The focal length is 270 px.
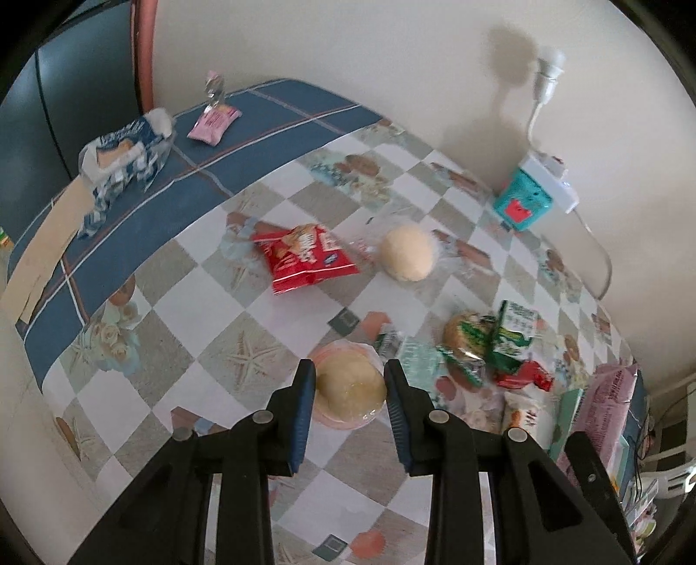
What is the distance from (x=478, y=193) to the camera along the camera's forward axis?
405mm

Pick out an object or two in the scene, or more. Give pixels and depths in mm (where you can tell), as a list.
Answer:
- red snack bag (305, 257): 211 mm
- round pale bun (350, 387): 106 mm
- pink packet (610, 404)
- checked tablecloth (173, 313): 200 mm

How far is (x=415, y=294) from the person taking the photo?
272mm

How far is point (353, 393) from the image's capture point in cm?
10.4

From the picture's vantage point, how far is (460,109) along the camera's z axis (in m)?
0.359

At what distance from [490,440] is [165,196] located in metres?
0.358

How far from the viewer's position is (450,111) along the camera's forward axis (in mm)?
374

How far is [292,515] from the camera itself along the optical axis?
0.154 meters

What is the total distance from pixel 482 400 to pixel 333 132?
431mm

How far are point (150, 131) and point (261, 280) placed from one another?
295 millimetres

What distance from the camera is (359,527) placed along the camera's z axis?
0.159 m

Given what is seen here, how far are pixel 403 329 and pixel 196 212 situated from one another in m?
0.251

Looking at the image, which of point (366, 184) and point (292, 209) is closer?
point (292, 209)

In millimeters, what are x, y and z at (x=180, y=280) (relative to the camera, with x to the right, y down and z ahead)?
(-155, -18, 214)

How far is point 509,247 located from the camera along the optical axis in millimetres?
359

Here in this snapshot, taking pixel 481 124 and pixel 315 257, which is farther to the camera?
pixel 481 124

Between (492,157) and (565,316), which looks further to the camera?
(492,157)

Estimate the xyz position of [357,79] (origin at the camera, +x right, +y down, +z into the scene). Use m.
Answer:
(0.022, -0.454, 0.414)
